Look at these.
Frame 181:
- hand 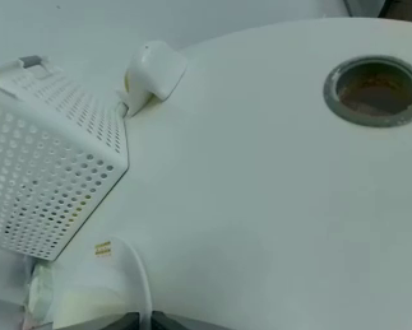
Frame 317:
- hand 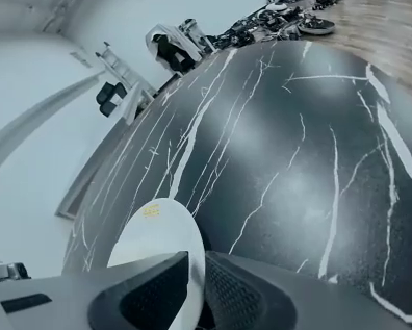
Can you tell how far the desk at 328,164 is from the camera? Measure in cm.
approximately 9.7 cm
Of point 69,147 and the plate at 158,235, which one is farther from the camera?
point 69,147
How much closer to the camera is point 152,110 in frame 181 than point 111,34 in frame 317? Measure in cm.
231.7 cm
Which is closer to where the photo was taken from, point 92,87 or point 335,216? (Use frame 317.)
point 335,216
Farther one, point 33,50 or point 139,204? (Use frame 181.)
point 33,50
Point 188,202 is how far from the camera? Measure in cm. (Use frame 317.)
approximately 15.8 cm
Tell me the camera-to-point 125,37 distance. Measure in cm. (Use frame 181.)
approximately 42.9 cm
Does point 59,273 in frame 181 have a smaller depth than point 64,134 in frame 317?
yes
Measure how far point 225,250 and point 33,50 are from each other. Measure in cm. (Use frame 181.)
approximately 55.5 cm
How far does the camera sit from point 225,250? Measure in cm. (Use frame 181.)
approximately 11.4 cm
